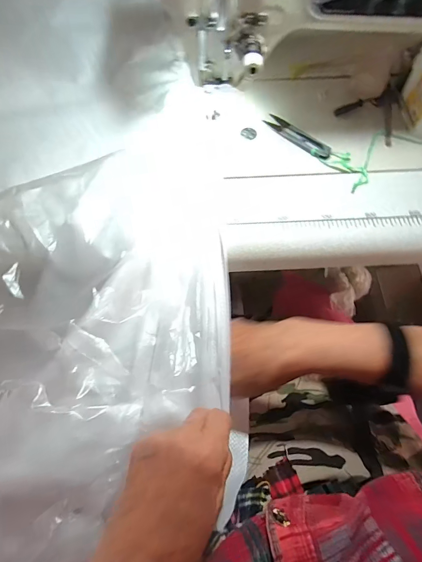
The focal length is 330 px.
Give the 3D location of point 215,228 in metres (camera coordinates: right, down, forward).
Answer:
(0.004, -0.056, 0.350)

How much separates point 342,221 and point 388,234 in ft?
0.167

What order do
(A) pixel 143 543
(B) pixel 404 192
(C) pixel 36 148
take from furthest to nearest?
(B) pixel 404 192
(C) pixel 36 148
(A) pixel 143 543

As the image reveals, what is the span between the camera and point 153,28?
1.345 ft

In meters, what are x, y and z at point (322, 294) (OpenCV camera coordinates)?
(0.183, 0.022, 0.541)

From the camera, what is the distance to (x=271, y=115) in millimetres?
428

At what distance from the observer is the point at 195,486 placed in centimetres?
21.0

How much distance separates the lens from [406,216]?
0.363 metres

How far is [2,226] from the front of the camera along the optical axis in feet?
1.096

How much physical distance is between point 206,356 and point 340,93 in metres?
0.387

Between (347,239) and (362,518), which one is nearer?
(362,518)

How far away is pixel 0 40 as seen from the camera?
360 mm

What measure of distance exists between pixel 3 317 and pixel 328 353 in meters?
0.303

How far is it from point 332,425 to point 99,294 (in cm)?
28.2

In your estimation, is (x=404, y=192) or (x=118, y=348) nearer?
(x=118, y=348)

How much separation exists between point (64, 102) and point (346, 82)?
1.171 ft

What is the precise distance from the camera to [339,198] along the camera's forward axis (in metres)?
0.372

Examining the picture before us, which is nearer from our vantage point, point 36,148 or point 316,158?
point 36,148

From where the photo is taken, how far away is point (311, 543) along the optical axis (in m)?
0.202

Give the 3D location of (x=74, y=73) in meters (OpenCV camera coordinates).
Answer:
(-0.161, -0.244, 0.388)

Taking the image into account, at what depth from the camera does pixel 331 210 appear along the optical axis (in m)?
0.365

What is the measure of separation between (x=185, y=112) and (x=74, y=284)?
0.242m

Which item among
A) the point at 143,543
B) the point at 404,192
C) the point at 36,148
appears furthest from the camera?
the point at 404,192
